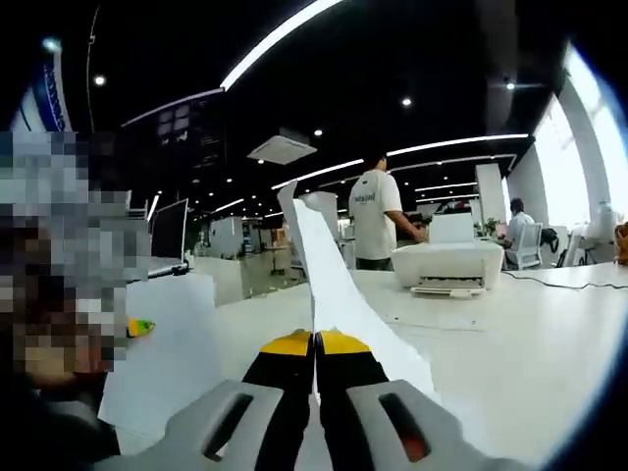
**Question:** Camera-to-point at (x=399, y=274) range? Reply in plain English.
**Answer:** Depth: 28.4 inches.

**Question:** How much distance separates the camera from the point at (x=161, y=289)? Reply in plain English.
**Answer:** Estimated at 10.6 inches.

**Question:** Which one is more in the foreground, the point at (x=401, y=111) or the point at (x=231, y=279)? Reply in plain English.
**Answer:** The point at (x=231, y=279) is closer to the camera.

